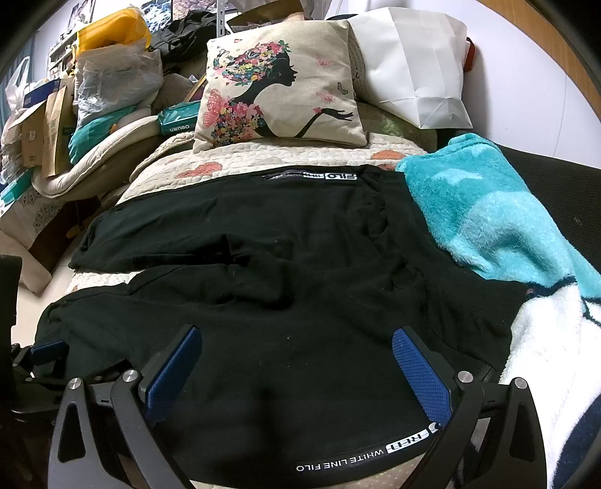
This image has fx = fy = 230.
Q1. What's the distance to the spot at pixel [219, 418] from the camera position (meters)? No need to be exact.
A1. 0.12 m

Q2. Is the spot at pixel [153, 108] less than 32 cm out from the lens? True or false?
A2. False

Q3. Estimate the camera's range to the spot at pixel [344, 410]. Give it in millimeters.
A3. 124 mm

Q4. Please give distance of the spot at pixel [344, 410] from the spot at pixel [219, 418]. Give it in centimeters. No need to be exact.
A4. 8 cm

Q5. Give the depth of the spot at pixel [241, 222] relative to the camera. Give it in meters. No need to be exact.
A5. 0.26 m

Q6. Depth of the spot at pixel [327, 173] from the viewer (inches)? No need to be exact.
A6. 13 in

